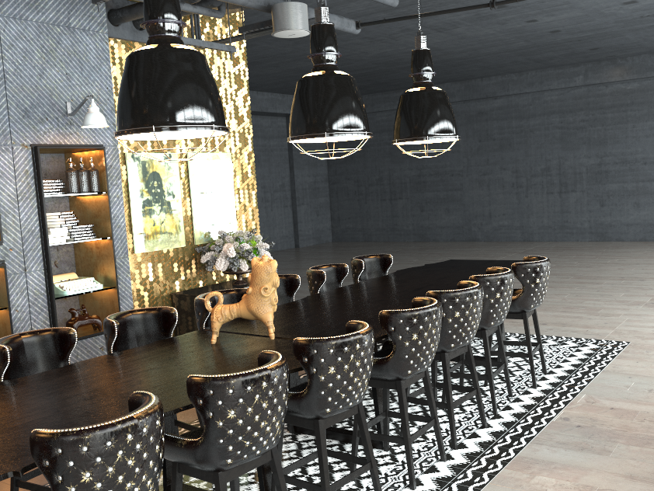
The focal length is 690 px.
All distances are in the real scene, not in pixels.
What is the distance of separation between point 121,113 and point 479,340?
5.18 metres

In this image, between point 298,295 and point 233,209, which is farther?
point 298,295

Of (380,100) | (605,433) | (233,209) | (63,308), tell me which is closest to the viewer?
(605,433)

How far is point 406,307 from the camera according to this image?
16.5 feet

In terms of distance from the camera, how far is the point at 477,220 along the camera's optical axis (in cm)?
1864

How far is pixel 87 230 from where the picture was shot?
678cm

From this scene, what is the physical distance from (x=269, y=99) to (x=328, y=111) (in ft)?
46.4

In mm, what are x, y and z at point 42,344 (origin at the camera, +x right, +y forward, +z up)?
(-1688, 4155, -588)

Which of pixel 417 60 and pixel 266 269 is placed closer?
pixel 266 269

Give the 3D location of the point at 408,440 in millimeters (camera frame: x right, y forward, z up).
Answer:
(491, 4107, -1166)

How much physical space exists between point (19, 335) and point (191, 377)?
1.70 m

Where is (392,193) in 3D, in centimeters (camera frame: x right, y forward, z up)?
(193, 2012, 151)

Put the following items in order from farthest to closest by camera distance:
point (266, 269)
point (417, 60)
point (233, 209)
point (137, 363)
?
1. point (233, 209)
2. point (417, 60)
3. point (266, 269)
4. point (137, 363)

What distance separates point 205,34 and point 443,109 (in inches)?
145

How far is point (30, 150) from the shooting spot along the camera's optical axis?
20.5 ft

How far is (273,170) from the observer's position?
64.4ft

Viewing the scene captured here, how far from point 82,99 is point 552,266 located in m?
9.34

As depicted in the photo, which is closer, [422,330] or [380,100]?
[422,330]

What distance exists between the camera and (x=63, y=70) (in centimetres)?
650

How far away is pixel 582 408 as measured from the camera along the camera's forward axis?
17.3 ft

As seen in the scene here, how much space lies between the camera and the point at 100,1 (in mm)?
5776

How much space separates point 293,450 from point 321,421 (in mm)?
1434

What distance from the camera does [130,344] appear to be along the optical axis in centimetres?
458
